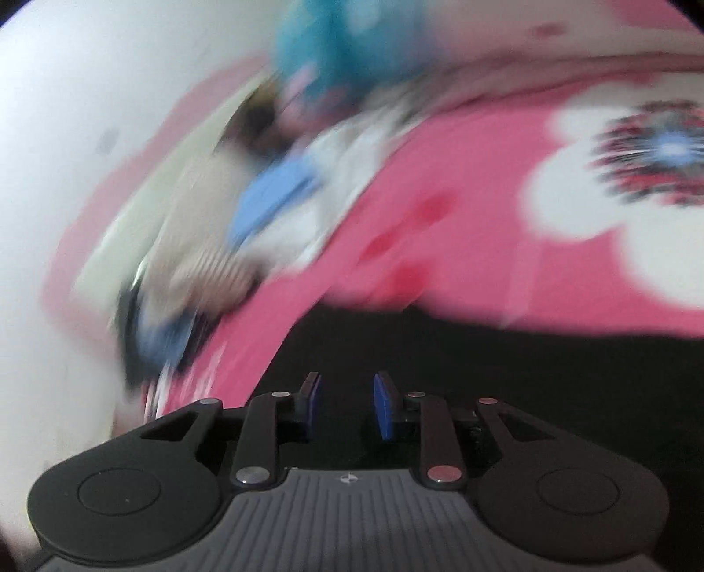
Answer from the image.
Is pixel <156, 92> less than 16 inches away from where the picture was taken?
no
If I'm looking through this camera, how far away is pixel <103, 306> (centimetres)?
89.1 centimetres
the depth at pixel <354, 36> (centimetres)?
39.7 centimetres
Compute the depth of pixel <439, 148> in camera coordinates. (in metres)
0.391 metres
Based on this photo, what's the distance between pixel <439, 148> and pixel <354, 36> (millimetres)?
245 millimetres
